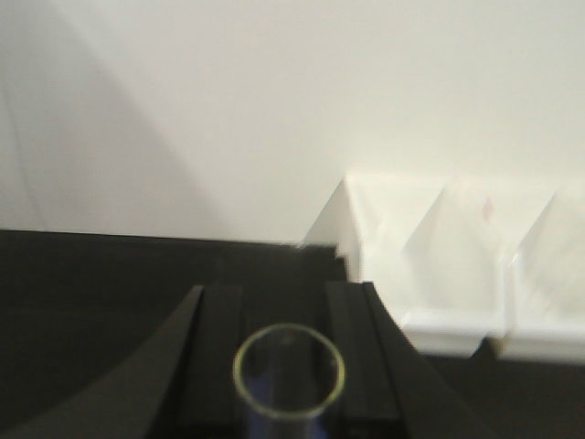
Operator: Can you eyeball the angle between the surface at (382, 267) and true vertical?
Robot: 81 deg.
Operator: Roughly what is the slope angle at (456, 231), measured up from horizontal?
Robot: 82 deg.
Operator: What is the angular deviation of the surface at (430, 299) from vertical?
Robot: 70 deg.
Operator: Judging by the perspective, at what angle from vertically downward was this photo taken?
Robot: 61 deg.
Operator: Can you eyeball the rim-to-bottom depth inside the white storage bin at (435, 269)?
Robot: 11 cm.
